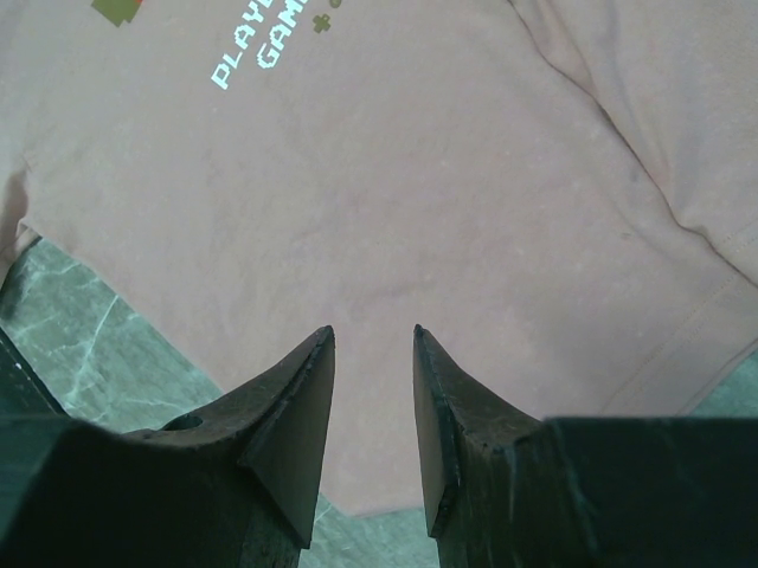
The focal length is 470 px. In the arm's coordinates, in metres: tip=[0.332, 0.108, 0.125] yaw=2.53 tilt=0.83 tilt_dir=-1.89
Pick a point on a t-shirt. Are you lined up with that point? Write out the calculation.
T-shirt: pixel (519, 178)
Going straight down, the gripper lands at: (441, 296)
Offset right in the image ≈ 0.040 m
Offset up in the image ≈ 0.063 m
Image right, in the arm's axes = (cos(yaw), sin(yaw)) = (cos(2.53), sin(2.53)) = (-0.819, 0.574)
Image up, in the arm's axes = (-sin(yaw), cos(yaw)) = (-0.574, -0.819)
Move = offset right * image right + offset up * image up = 0.040 * (-0.819, 0.574) + 0.063 * (-0.574, -0.819) = (-0.069, -0.029) m
Goal = tip + move = (0.332, 0.108) + (-0.069, -0.029) = (0.263, 0.079) m
Distance to move = sqrt((-0.069)^2 + (-0.029)^2) = 0.075 m
Lined up (within 0.02 m)? 0.075 >= 0.02, so no
